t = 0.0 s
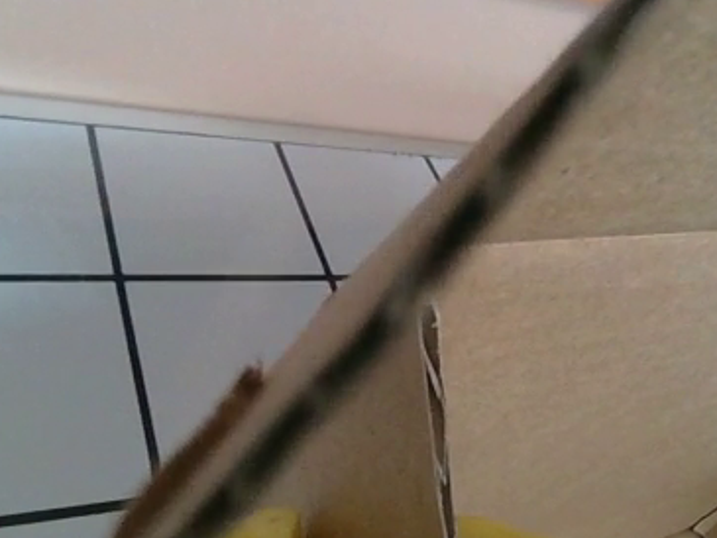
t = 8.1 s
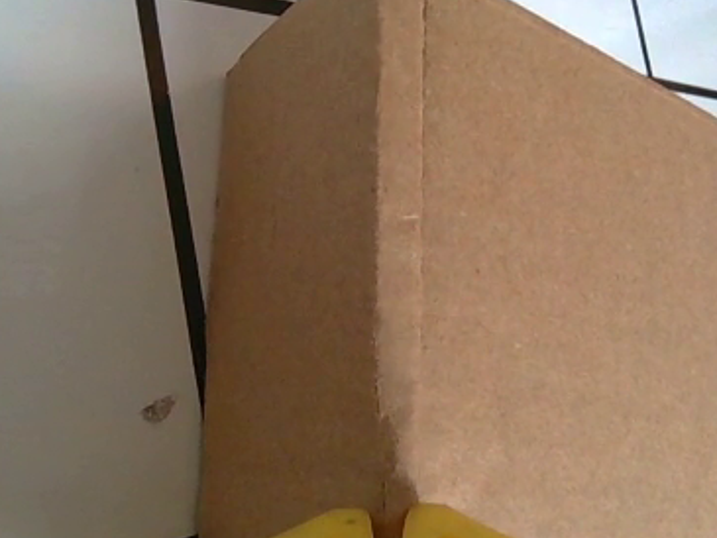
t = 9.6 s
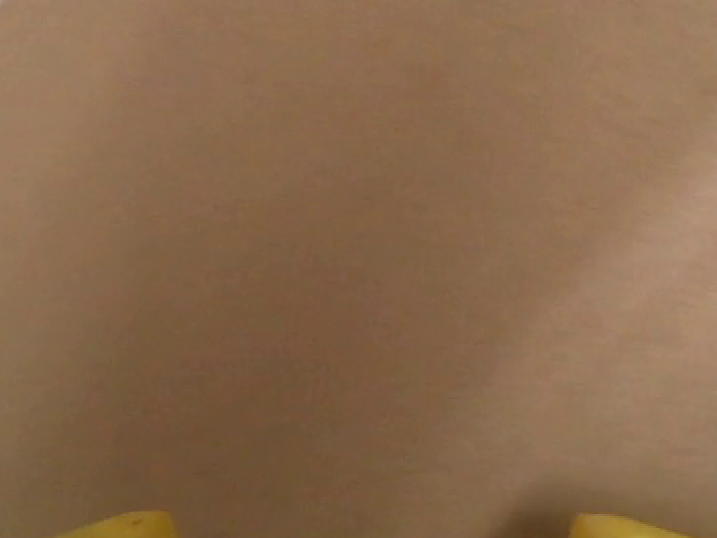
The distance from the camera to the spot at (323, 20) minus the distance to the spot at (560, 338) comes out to 3.6cm.
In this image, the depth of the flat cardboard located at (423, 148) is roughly 12.7cm.
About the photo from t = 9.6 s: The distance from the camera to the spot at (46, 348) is 16.2cm.
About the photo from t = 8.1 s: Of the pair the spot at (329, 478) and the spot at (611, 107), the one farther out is the spot at (611, 107).
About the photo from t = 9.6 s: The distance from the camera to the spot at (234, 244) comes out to 14.3cm.
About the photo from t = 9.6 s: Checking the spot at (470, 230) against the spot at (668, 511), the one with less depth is the spot at (668, 511).
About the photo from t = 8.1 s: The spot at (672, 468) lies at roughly 13.3cm from the camera.
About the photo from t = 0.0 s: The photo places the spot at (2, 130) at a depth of 35.5cm.
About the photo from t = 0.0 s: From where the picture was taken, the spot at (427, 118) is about 50.6cm away.
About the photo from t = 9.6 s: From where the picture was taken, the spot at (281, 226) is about 13.9cm away.
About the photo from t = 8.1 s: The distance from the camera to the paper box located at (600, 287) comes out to 13.0cm.
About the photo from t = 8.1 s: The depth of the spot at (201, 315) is 13.8cm.
